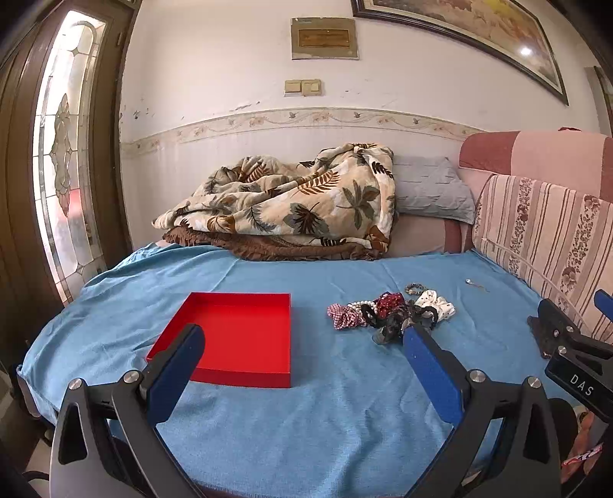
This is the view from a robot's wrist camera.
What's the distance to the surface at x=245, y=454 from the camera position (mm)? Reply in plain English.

Seen from the camera, the surface at x=245, y=454 lies at a depth of 206 mm.

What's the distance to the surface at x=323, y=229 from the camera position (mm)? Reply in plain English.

Seen from the camera, the surface at x=323, y=229 lies at a depth of 751 mm.

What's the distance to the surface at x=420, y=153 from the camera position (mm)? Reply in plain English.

Seen from the camera, the surface at x=420, y=153 lies at a depth of 975 mm.

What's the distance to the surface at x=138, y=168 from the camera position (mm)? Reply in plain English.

Seen from the camera, the surface at x=138, y=168 lies at a depth of 1046 mm.

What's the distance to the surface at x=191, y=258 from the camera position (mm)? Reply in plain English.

Seen from the camera, the surface at x=191, y=258 lies at a depth of 744 mm.

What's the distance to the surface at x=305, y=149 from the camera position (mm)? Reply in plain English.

Seen from the camera, the surface at x=305, y=149 lies at a depth of 1003 mm.

